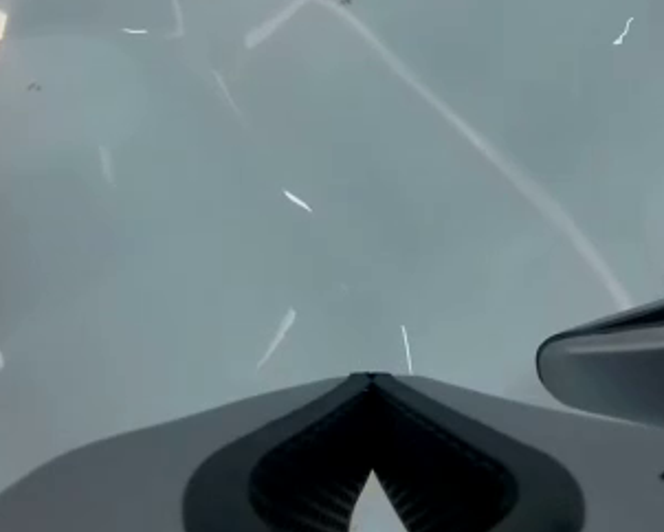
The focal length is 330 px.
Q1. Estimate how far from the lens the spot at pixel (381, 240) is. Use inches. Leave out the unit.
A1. 12.5

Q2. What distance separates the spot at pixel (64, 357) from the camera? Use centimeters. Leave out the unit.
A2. 24.0

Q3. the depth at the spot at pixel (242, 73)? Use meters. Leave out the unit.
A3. 0.337

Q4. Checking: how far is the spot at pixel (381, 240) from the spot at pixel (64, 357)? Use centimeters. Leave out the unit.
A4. 29.9

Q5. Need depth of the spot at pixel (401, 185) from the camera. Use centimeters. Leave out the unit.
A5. 30.1

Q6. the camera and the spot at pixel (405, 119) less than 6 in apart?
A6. No.

